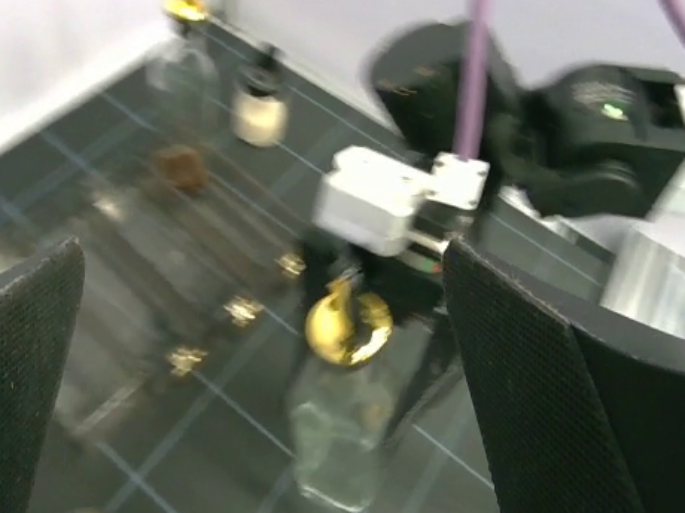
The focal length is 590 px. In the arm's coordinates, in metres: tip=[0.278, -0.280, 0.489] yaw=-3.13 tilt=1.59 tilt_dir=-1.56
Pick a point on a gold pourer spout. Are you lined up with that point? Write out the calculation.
Gold pourer spout: at (335, 336)
Spot straight below the gripper: below the image
Offset right in the image ≈ 0.048 m
Offset up in the image ≈ 0.043 m
Image right, in the arm's axes = (cos(yaw), sin(yaw)) = (cos(-3.13), sin(-3.13)) = (-1.000, -0.012)
Image up, in the arm's axes = (-sin(yaw), cos(yaw)) = (0.012, -1.000)
Move = offset right × image right + offset up × image up = 0.048 × (-1.000, -0.012) + 0.043 × (0.012, -1.000) = (-0.047, -0.044) m
Goal = tip + move = (0.278, -0.280) + (-0.047, -0.044) = (0.231, -0.324) m
Distance to move = √((-0.047)² + (-0.044)²) = 0.064 m
Lined up (within 0.02 m)? 0.064 ≥ 0.02, so no
